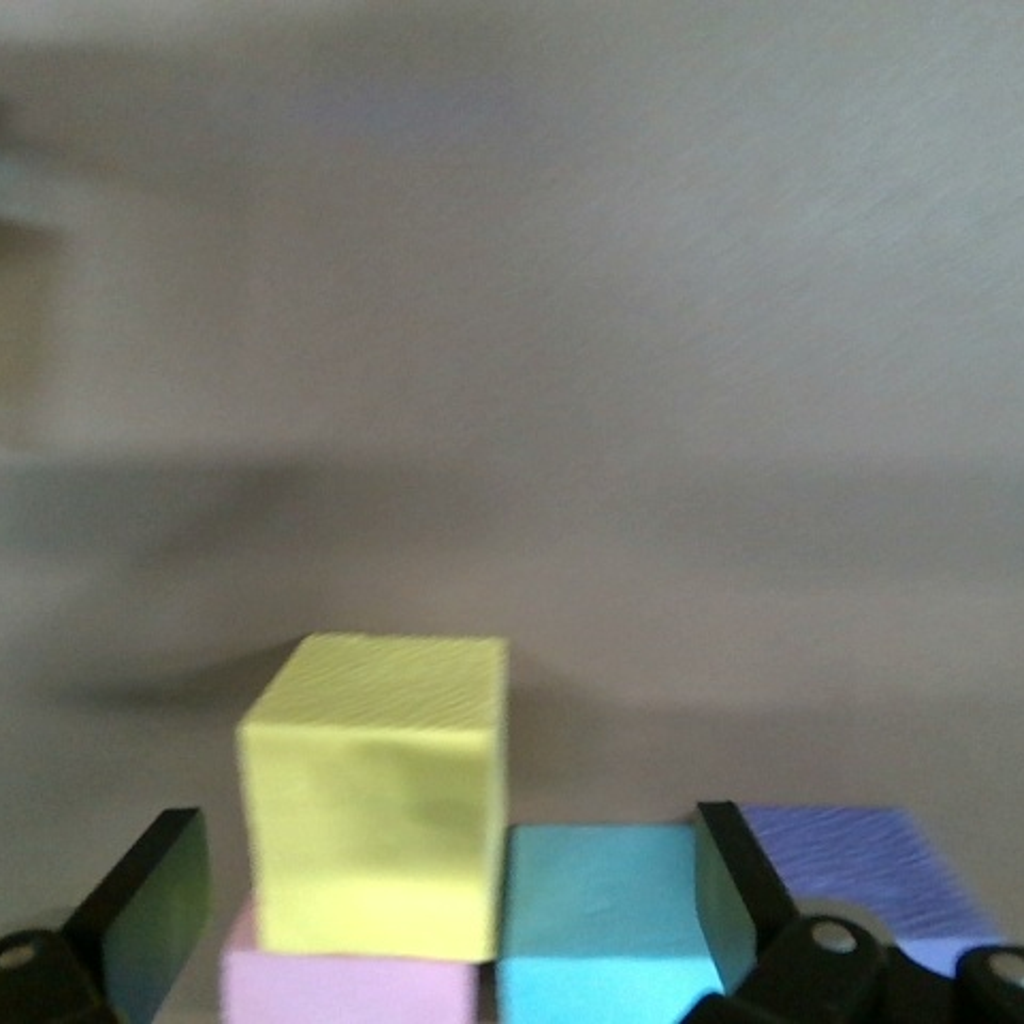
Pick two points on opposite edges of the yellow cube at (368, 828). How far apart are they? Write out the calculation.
Actual size ≈ 8.4 cm
Edge pixels: (365, 954), (375, 636)
Size in the image = √((375 − 365)² + (954 − 636)²) = 318 px
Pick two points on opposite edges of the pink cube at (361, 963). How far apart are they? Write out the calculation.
Actual size ≈ 6.1 cm
Edge pixels: (222, 963), (457, 963)
Size in the image = 457 − 222 = 235 px
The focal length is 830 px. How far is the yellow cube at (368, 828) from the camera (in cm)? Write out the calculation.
Distance from the camera = focal length × actual size / size in the image = 830 × 8.4 / 318 = 21.9 cm
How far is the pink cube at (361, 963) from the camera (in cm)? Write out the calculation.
Distance from the camera = focal length × actual size / size in the image = 830 × 6.1 / 235 = 21.5 cm
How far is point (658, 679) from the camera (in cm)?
25.1
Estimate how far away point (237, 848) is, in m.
0.272
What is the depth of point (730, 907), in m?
0.124
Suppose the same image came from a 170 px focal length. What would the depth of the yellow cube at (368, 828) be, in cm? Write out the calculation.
Distance from the camera = focal length × actual size / size in the image = 170 × 8.4 / 318 = 4.5 cm
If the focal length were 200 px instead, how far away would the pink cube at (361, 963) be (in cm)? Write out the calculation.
Distance from the camera = focal length × actual size / size in the image = 200 × 6.1 / 235 = 5.2 cm
